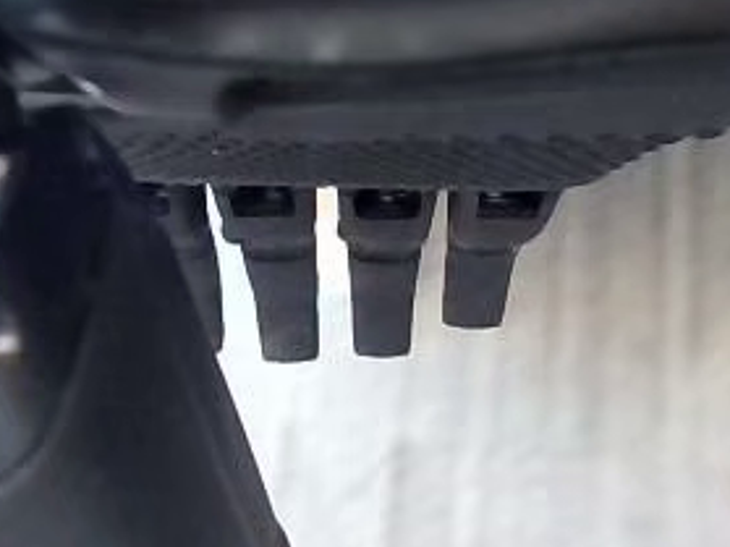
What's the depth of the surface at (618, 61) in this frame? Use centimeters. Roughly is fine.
6
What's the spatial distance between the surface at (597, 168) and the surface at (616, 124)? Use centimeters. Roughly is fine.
2
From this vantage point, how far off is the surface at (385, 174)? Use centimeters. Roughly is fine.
8
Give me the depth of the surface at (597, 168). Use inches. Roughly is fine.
3
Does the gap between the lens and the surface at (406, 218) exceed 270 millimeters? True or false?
False
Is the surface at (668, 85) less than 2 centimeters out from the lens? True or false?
False
